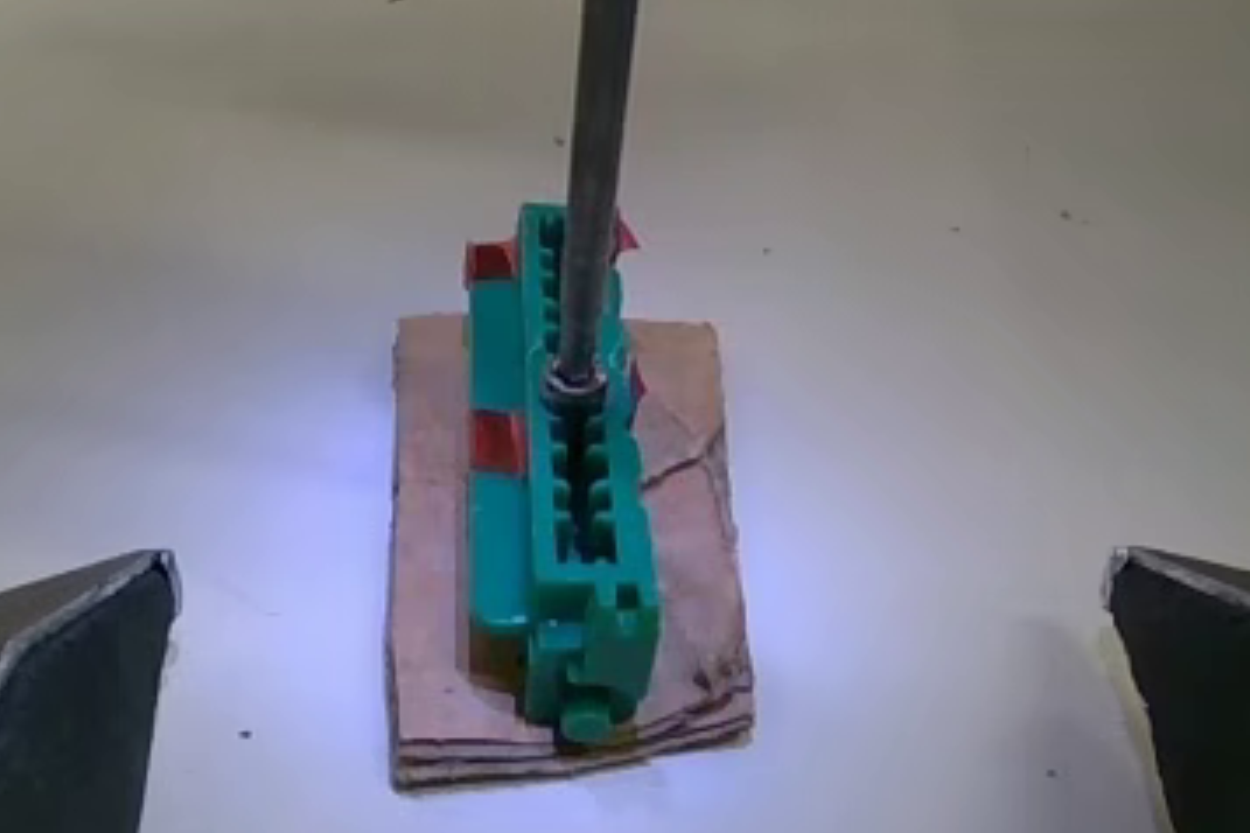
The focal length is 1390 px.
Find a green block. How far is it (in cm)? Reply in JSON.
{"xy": [565, 593], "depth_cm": 9.7}
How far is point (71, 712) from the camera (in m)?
0.082
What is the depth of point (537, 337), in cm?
10.9
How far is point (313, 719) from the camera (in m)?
0.104
